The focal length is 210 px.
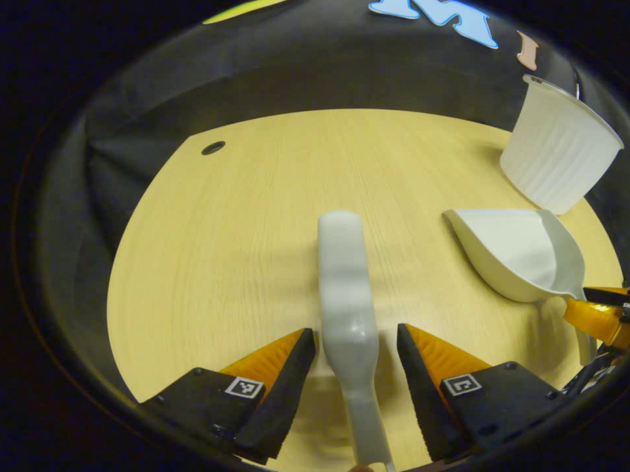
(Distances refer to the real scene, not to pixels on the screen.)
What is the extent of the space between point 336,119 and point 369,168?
0.206m

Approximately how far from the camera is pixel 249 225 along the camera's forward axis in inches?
8.91

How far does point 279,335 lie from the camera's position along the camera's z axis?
0.518ft

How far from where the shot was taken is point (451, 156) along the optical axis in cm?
27.9

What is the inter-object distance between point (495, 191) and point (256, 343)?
0.380 meters

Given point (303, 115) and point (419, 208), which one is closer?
point (419, 208)

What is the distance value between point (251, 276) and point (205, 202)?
0.484 feet

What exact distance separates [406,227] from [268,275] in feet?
0.489

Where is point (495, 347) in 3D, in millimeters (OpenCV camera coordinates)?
(164, 124, 115)

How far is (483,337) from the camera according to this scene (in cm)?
12.5

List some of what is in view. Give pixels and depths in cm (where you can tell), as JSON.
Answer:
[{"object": "wooden desktop", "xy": [228, 229], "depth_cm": 22.6}, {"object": "dustpan", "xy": [518, 252]}, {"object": "small grey broom", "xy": [347, 295]}, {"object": "bin", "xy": [557, 154]}]

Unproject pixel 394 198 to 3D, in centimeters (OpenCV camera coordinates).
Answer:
(9.1, -5.1, 22.9)

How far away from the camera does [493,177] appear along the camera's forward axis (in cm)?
24.4

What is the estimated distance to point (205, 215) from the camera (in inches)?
9.62

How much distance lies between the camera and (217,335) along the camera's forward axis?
0.527 ft

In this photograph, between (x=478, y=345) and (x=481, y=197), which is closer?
(x=478, y=345)

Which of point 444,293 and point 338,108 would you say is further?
point 338,108

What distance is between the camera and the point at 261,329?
0.162 m
